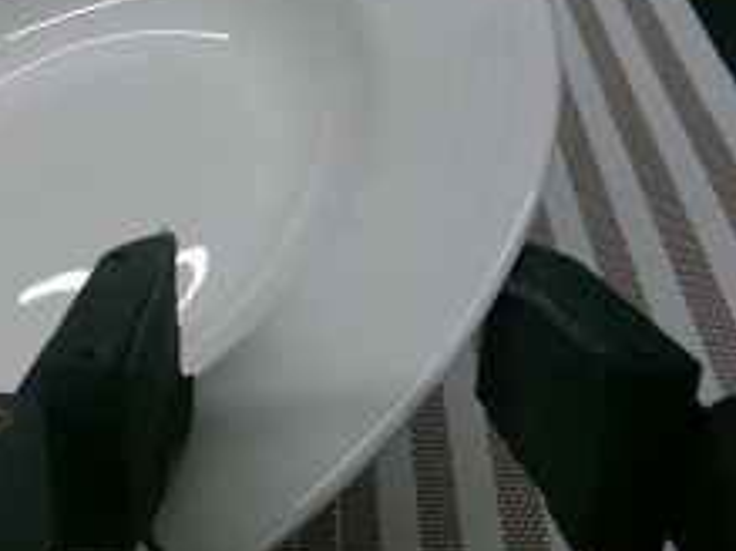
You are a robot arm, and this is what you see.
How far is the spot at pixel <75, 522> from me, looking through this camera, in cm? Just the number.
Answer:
7.0
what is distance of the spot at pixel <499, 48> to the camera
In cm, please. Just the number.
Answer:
10.4
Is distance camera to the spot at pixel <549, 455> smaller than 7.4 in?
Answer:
yes
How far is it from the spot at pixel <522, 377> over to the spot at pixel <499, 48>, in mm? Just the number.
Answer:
46
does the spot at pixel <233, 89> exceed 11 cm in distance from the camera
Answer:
yes
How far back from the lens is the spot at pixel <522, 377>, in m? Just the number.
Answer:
0.088
